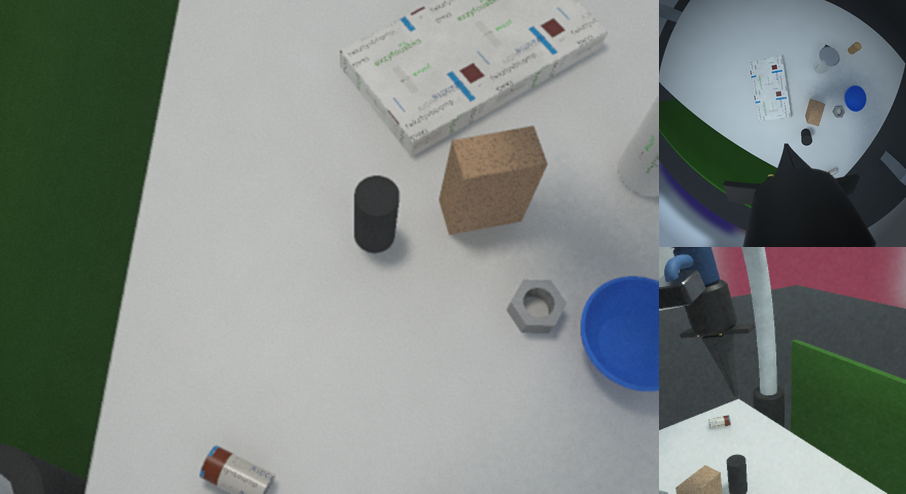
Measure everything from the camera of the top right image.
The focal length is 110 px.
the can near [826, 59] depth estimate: 22.6 cm
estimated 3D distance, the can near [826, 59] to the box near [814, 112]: 14.2 cm
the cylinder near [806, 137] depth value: 35.1 cm
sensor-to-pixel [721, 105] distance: 43.9 cm
